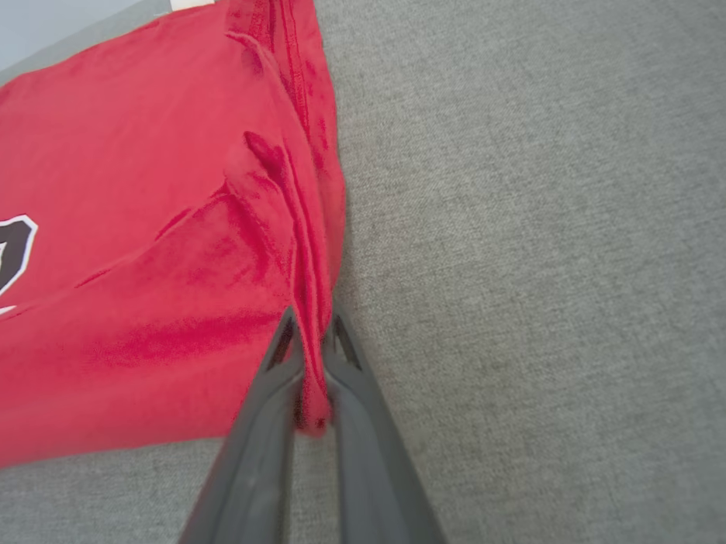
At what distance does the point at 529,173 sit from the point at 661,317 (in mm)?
55

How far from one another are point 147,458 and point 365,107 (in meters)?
0.148

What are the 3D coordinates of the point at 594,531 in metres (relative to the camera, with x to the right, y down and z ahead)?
(0.054, 0.061, 0.087)

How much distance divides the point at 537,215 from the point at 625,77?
63 millimetres

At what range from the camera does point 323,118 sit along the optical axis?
0.154 m

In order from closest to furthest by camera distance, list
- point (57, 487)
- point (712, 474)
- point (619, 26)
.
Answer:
point (712, 474), point (57, 487), point (619, 26)

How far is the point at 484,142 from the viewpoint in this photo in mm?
136

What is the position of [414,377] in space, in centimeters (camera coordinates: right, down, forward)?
(1.4, 3.0, 10.7)

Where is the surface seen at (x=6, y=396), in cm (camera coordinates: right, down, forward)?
(-13.4, 4.6, 12.5)

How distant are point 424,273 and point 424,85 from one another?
0.080 m

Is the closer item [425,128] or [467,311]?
[467,311]

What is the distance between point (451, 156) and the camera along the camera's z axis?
0.136 meters

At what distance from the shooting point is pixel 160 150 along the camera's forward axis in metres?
0.169

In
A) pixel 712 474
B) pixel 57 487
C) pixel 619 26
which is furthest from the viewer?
pixel 619 26

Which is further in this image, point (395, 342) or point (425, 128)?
point (425, 128)

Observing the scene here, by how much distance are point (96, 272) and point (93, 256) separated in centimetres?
1.1

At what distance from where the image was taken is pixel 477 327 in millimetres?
110

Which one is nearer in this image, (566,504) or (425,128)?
(566,504)

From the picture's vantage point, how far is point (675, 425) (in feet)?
0.306

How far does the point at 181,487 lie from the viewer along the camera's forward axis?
0.343 feet

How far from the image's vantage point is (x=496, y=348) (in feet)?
0.351

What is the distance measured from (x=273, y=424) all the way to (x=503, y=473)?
6.3 cm

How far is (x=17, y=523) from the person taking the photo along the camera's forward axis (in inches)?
4.26
